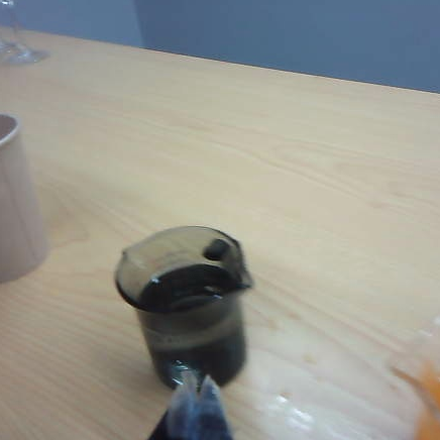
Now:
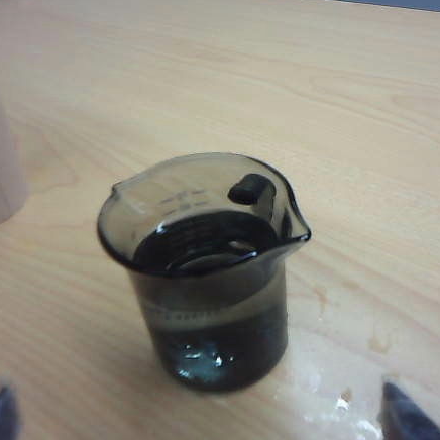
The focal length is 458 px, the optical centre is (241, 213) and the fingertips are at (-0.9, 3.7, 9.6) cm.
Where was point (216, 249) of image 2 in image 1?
[195, 292]
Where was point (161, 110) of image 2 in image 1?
[153, 175]
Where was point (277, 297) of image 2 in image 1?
[236, 325]
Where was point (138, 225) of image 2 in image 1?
[141, 277]
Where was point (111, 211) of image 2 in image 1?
[122, 267]
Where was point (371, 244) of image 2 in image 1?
[312, 286]
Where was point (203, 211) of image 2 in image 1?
[185, 265]
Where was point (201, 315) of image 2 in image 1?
[185, 339]
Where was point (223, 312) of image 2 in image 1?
[199, 337]
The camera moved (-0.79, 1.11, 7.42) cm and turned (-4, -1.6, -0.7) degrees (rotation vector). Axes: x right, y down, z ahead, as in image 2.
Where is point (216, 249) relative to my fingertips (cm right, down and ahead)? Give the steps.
Same point in image 1: (195, 292)
Lens distortion: small, but the shift is too small to rely on once the turn is undone
Estimated depth ≈ 16.3 cm
Right of the camera = (x - centre x) * depth / focal length = (216 - 241) * 16.3 / 458 = -0.9 cm
Down from the camera = (y - centre y) * depth / focal length = (249 - 213) * 16.3 / 458 = 1.3 cm
From the fingertips = (right, down, depth) - fingertips = (-0.9, 1.3, 16.3) - (-0.9, 3.7, 9.6) = (0.0, -2.4, 6.7) cm
Would closing now pinch that exact spot? no
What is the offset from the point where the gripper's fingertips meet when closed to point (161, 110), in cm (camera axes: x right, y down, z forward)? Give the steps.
Same point in image 1: (153, 175)
Lens distortion: small
Corrected for the turn = (153, 175) rotated by (4, 1.6, 0.7) degrees = (166, 142)
Parallax in y = 142 - 110 = 32 px
Pixels from centre = 142 - 213 = -71 px
Depth = (focal length * move down - pixels from centre * move ahead) / parallax = (458 * 1.11 - (-71) * 7.42) / 32 = (508.38 - (-526.82)) / 32 = 1035.2 / 32 = 32.4 cm
Right of the camera = (x - centre x) * depth / focal length = (161 - 241) * 32.4 / 458 = -5.7 cm
Down from the camera = (y - centre y) * depth / focal length = (110 - 213) * 32.4 / 458 = -7.3 cm
From the fingertips = (right, down, depth) - fingertips = (-5.7, -7.3, 32.4) - (-0.9, 3.7, 9.6) = (-4.8, -11.0, 22.8) cm
Would closing now pinch that exact spot? no
